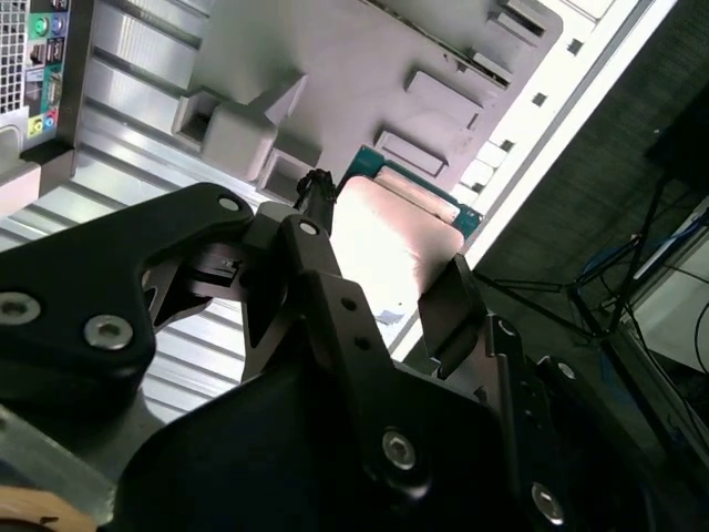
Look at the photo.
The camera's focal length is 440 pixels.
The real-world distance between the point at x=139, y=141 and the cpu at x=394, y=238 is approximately 11.8 inches.
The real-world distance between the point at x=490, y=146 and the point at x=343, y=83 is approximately 4.9 inches.
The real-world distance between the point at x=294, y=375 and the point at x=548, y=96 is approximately 12.7 inches.
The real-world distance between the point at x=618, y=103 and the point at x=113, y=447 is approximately 52.1 inches.
